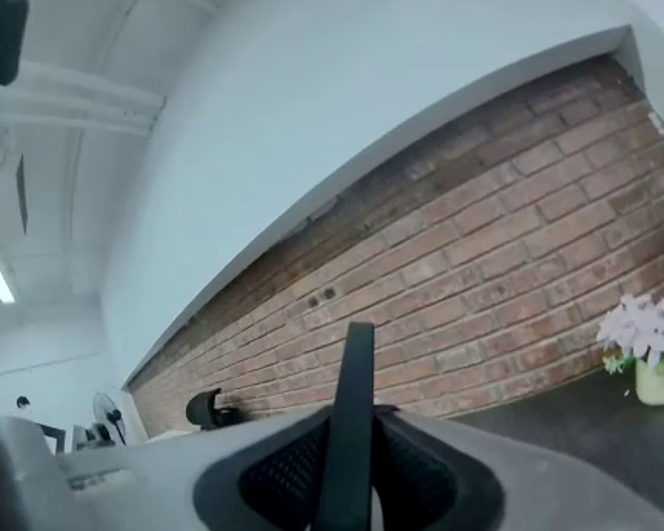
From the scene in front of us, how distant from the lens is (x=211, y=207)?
2.692ft

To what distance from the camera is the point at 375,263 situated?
62.2 cm

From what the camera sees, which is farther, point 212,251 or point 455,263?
point 212,251

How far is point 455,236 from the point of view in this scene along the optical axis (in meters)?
0.51

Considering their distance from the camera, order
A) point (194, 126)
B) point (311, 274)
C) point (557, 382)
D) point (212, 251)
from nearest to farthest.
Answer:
point (557, 382)
point (311, 274)
point (212, 251)
point (194, 126)

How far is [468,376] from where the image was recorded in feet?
1.57

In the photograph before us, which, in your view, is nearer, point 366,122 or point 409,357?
point 366,122

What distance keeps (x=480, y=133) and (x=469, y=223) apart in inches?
9.17

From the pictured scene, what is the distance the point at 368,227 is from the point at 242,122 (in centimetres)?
57.8

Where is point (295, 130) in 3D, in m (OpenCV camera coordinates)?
(-0.102, -0.369, 0.594)

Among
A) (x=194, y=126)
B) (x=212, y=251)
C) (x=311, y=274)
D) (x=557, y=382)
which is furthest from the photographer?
(x=194, y=126)

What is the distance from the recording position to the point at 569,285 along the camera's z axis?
0.36m

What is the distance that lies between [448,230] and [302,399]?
748 millimetres

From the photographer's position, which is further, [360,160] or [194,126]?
[194,126]

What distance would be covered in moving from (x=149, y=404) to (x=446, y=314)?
3.31m

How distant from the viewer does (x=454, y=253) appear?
51.0 cm

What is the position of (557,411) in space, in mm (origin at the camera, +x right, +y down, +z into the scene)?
(445, 283, 281)

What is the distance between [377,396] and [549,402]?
0.45 meters

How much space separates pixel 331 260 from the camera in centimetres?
70.0

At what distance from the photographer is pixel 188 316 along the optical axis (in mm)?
1084

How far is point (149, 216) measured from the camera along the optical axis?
1246 millimetres

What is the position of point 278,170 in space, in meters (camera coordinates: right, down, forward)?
(-0.149, -0.266, 0.626)

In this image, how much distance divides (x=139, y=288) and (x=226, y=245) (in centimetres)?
125.6
